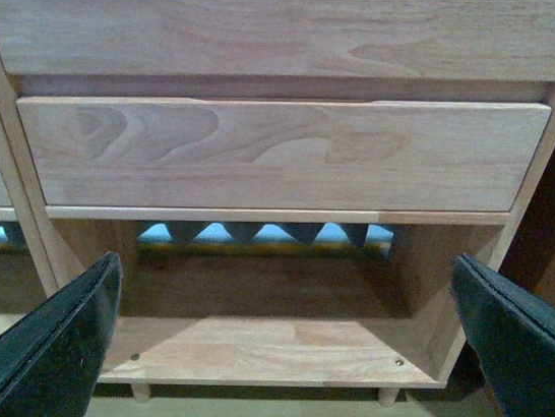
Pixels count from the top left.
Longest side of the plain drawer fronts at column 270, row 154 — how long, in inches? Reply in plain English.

around 21.8 inches

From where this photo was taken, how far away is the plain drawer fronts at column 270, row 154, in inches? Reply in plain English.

It's 17.4 inches away.

